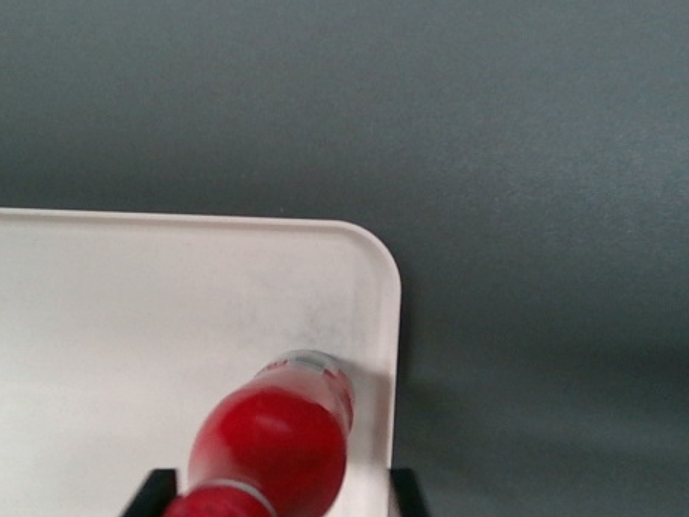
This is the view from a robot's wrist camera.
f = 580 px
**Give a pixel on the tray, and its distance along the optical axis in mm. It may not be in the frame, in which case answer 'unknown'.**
column 48, row 355, 308 millimetres

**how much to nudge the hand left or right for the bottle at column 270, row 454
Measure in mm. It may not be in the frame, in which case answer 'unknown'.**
left 2

